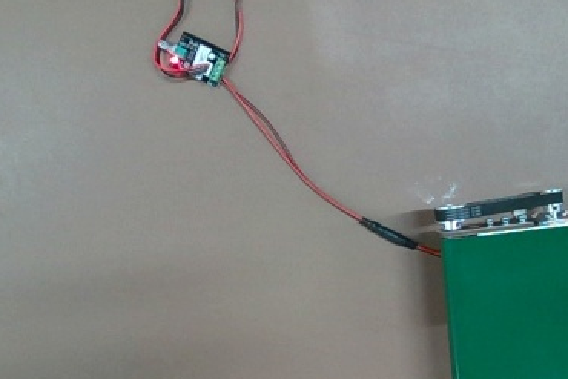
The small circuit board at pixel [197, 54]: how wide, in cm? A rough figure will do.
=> 3 cm
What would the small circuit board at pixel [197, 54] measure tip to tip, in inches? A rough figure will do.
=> 2 in
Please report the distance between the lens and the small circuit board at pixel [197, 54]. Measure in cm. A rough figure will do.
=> 55 cm
